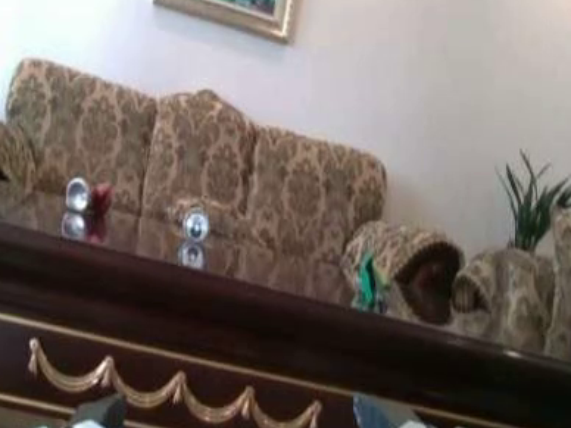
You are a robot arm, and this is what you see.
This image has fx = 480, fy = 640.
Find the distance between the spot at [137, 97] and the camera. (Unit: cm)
245.9 centimeters
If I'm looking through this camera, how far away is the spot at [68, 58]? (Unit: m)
2.615 meters
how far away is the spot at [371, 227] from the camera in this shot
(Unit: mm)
2564 millimeters
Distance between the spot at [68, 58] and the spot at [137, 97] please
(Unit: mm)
532 millimeters
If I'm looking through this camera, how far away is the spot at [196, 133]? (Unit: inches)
98.1 inches
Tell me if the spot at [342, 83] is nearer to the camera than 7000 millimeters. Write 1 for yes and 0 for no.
1
